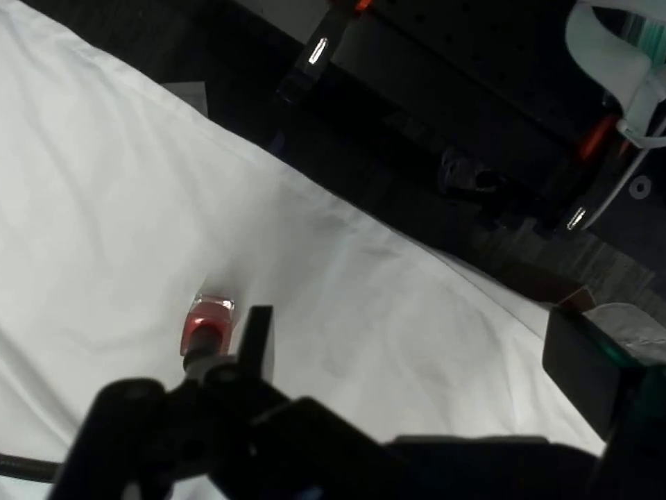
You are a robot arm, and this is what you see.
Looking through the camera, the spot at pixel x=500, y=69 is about 386 millimeters away.
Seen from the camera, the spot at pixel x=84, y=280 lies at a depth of 312 millimeters.
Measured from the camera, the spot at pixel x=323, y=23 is 331 millimeters away.
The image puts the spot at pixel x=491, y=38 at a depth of 379 millimeters.
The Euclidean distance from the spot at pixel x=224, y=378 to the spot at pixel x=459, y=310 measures 266 millimeters.
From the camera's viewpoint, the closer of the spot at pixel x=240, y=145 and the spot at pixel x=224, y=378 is the spot at pixel x=224, y=378.
